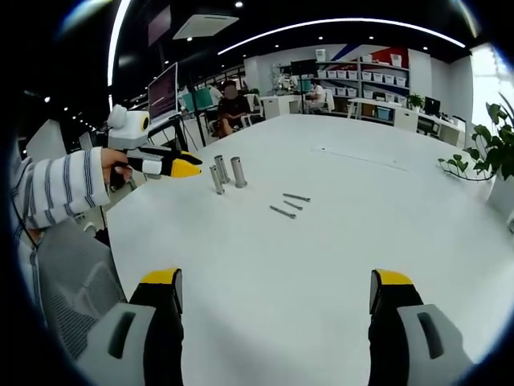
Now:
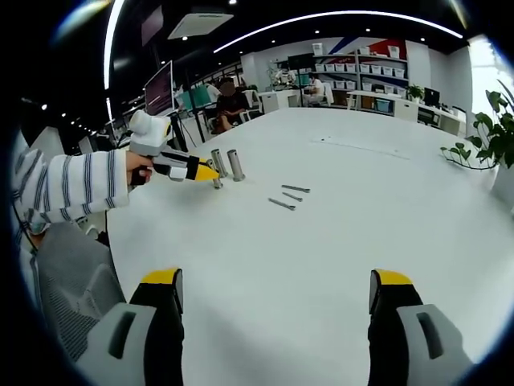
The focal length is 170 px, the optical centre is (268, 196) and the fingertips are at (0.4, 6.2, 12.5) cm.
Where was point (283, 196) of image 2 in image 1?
[284, 205]
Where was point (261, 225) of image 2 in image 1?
[262, 232]
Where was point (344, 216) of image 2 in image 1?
[342, 225]
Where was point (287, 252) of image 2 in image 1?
[288, 259]
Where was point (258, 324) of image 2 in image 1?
[256, 327]
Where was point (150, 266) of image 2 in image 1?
[150, 266]
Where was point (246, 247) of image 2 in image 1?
[247, 253]
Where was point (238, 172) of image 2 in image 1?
[240, 179]
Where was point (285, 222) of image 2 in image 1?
[286, 230]
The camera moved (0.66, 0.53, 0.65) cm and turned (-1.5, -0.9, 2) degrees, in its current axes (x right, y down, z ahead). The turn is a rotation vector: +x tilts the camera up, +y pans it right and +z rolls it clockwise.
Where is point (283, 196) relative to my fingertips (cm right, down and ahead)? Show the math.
Match in image 1: (284, 205)
Lens distortion: small
Corrected for the turn = (284, 205) rotated by (1.5, 0.9, -2) degrees = (287, 200)
Parallax in x = 287 − 283 = 4 px, too small to triangulate
Depth by eye ≈ 28.5 cm
Right of the camera = (x − centre x) × depth ÷ focal length = (283 − 268) × 28.5 ÷ 170 = 2.5 cm
Down from the camera = (y − centre y) × depth ÷ focal length = (196 − 196) × 28.5 ÷ 170 = 0.0 cm
From the fingertips = (right, down, depth) − fingertips = (2.5, 0.0, 28.5) − (0.4, 6.2, 12.5) = (2.1, -6.2, 16.0) cm
Between the fingers? no
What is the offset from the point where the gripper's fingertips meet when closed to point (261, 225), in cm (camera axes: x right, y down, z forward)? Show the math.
Match in image 1: (262, 232)
Lens distortion: small
Corrected for the turn = (262, 232) rotated by (1.5, 0.9, -2) degrees = (266, 228)
Parallax in x = 266 − 261 = 5 px, too small to triangulate
Depth by eye ≈ 24.1 cm
Right of the camera = (x − centre x) × depth ÷ focal length = (261 − 268) × 24.1 ÷ 170 = -1.0 cm
Down from the camera = (y − centre y) × depth ÷ focal length = (225 − 196) × 24.1 ÷ 170 = 4.1 cm
From the fingertips = (right, down, depth) − fingertips = (-1.0, 4.1, 24.1) − (0.4, 6.2, 12.5) = (-1.4, -2.1, 11.6) cm
Between the fingers? no
